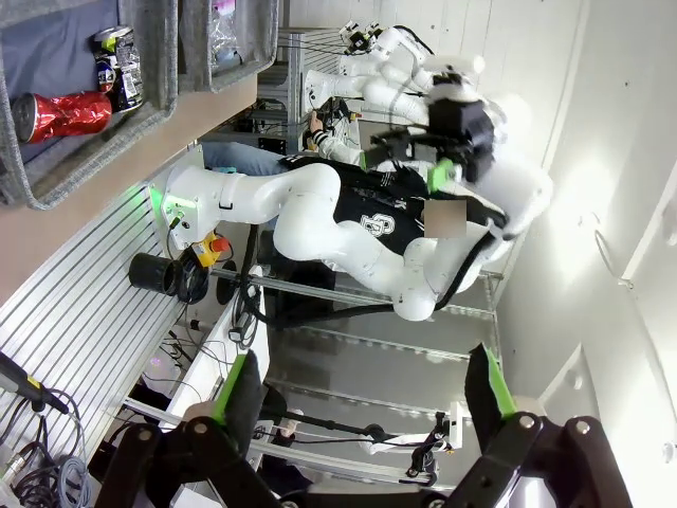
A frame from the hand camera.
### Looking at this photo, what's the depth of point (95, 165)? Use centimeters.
Point (95, 165) sits about 35.3 cm away.

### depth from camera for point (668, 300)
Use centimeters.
134.2 cm, roughly.

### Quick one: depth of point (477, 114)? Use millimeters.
Its depth is about 435 mm.

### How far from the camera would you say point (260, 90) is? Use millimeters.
About 1773 mm from the camera.

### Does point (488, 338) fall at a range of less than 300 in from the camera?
yep

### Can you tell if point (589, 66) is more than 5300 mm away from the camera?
nope

